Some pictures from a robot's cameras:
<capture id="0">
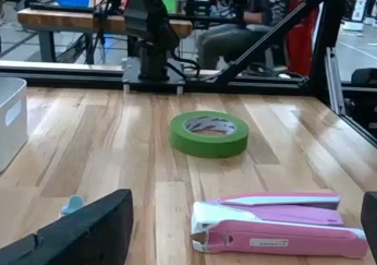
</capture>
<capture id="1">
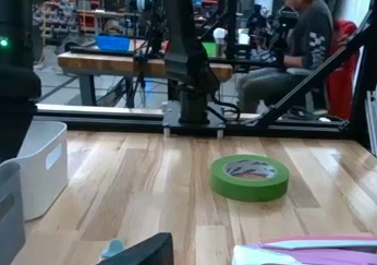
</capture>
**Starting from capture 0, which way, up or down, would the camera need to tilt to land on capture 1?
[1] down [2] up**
[2]

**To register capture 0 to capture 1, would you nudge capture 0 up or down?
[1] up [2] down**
[2]

